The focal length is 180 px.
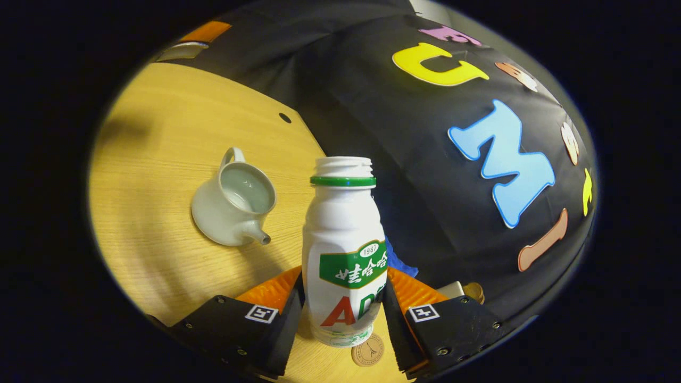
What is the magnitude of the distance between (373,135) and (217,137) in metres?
0.364

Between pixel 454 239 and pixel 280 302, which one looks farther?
pixel 454 239

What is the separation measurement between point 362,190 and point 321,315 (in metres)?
0.090

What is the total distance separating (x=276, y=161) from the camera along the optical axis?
35.8 centimetres

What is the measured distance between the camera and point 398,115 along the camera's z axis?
367 mm

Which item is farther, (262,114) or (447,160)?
(262,114)

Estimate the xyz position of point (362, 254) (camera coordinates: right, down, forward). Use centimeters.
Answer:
(0.9, 3.0, 7.4)

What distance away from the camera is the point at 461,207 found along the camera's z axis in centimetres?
31.4

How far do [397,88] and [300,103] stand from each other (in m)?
0.359

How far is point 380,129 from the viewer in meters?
0.394

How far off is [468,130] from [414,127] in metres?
0.139

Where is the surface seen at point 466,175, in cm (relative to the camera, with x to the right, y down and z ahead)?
(27.5, -5.1, 30.0)

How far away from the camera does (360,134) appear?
0.424 meters

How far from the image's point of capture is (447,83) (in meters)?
0.288

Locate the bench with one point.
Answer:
[159, 159]

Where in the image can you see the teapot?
(233, 205)

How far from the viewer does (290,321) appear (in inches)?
2.40

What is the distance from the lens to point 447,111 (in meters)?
0.305

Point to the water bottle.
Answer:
[345,250]

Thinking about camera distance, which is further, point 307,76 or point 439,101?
point 307,76
